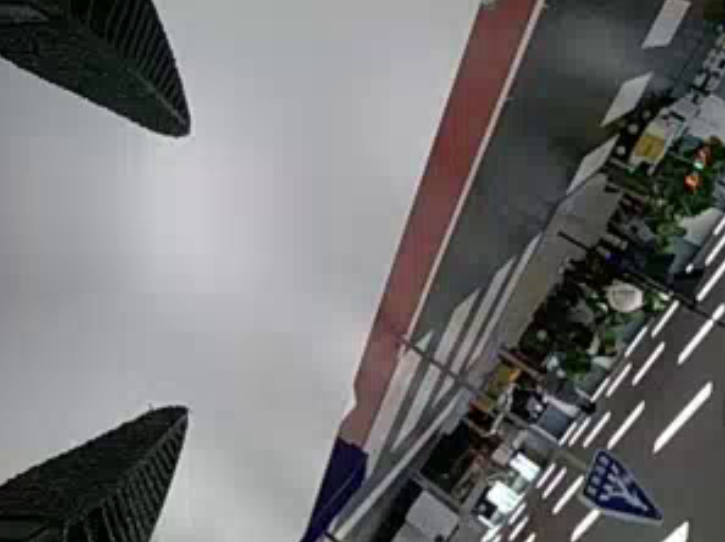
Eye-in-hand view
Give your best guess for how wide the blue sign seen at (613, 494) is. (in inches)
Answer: Approximately 18.3 inches.
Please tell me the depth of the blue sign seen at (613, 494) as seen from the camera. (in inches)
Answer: It's 125.0 inches away.
